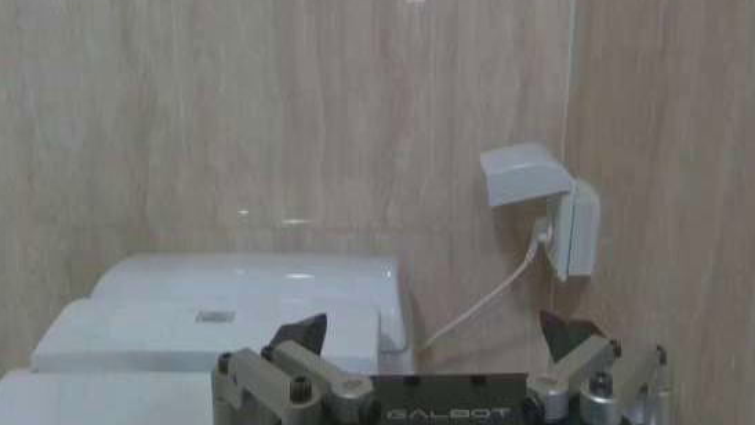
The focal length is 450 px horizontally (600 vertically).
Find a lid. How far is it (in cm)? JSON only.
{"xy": [100, 334], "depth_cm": 49.9}
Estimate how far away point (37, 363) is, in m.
0.478
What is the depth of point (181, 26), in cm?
69.8
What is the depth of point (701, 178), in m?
0.413
